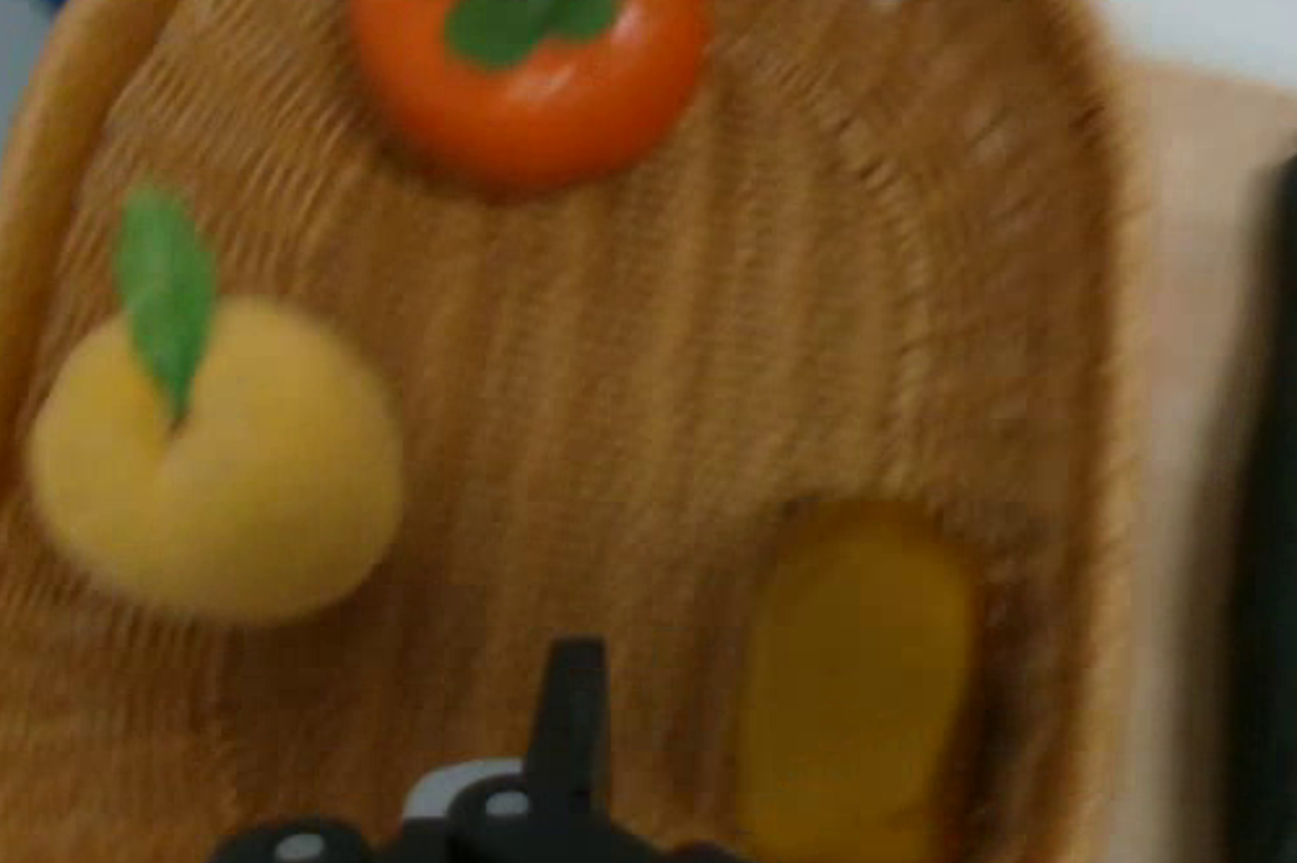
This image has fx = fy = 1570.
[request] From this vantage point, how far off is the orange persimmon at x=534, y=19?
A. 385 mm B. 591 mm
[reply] A
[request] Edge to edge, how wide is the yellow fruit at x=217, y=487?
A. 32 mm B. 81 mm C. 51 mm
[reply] B
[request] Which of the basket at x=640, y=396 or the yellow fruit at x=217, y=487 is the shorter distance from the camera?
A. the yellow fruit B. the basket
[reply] A
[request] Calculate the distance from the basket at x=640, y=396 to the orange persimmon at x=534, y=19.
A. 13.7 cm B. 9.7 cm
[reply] B
